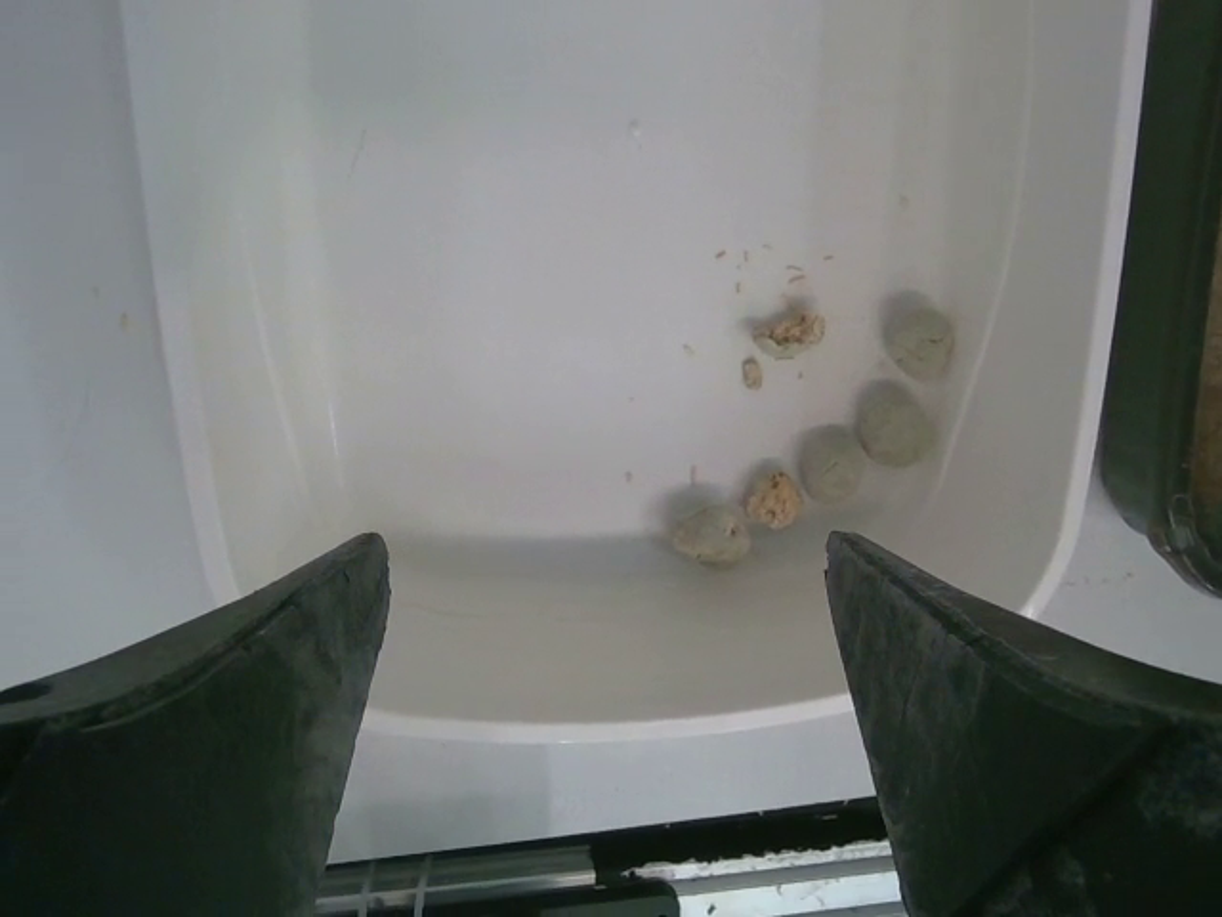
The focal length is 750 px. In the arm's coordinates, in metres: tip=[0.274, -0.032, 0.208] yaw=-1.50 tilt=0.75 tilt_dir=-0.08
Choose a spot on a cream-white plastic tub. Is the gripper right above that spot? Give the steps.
Cream-white plastic tub: at (472, 239)
Going straight down, the gripper lands at: (549, 443)
Gap right in the picture ≈ -0.032 m
Gap up in the picture ≈ 0.089 m
Picture right, in the arm's axes = (cos(yaw), sin(yaw)) = (cos(-1.50), sin(-1.50)) = (0.071, -0.997)
Picture up, in the arm's axes = (-sin(yaw), cos(yaw)) = (0.997, 0.071)
Move = gap right × picture right + gap up × picture up = -0.032 × (0.071, -0.997) + 0.089 × (0.997, 0.071) = (0.086, 0.038) m
New position = tip + move = (0.274, -0.032) + (0.086, 0.038) = (0.360, 0.006) m
Distance to move = √(0.086² + 0.038²) = 0.094 m
Lined up (within 0.02 m)? 0.094 ≥ 0.02, so no
